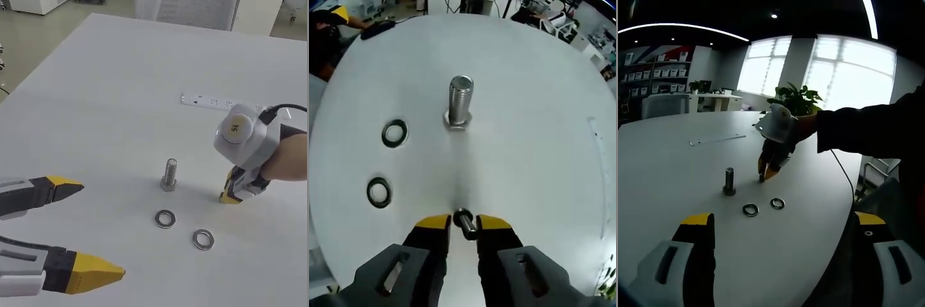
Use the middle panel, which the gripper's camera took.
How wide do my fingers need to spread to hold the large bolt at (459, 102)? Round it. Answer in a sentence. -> My estimate is 2 centimeters.
